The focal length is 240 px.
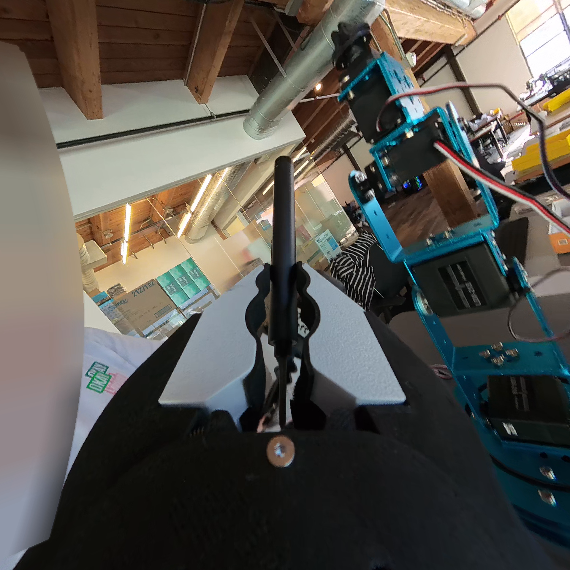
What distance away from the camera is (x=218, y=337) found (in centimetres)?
8.3

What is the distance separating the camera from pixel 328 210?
3810 millimetres

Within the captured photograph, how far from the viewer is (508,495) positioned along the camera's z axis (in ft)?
0.51

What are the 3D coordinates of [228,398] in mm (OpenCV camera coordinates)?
(-16, 32, 67)

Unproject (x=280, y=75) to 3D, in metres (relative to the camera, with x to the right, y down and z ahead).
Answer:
(-0.045, -2.196, 2.504)

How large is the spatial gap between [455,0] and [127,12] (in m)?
4.86

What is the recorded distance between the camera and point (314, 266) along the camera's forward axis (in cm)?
339.0

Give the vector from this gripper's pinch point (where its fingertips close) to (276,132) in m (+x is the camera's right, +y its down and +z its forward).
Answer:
(-0.120, -2.172, 3.274)

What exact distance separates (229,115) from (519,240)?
10.044ft

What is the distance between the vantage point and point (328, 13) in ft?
6.58

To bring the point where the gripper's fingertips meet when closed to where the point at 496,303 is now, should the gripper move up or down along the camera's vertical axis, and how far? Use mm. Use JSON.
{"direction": "down", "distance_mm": 24}

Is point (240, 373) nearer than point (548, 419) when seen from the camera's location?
Yes

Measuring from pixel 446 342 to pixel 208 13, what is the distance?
3.28 m

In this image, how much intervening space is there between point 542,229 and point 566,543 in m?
1.42

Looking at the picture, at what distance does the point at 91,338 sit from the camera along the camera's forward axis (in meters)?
0.33

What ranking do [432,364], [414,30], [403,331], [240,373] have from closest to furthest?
1. [240,373]
2. [432,364]
3. [403,331]
4. [414,30]

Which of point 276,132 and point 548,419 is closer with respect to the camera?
point 548,419

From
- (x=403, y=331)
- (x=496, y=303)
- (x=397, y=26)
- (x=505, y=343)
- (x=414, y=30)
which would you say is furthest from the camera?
(x=414, y=30)

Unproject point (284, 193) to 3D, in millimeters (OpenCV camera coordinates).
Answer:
(0, -60, 158)

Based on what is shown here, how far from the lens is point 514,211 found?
4.481 feet

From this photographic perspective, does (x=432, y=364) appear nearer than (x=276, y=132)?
Yes

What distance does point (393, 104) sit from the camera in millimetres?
118

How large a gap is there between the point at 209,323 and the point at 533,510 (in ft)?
0.72

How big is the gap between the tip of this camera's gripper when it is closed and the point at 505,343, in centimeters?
16.1

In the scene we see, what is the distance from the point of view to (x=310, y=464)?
4.8 cm

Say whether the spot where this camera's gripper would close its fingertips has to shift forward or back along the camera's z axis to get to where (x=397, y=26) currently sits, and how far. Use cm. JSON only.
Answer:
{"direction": "forward", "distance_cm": 309.6}

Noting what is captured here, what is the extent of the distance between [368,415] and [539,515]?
181 mm
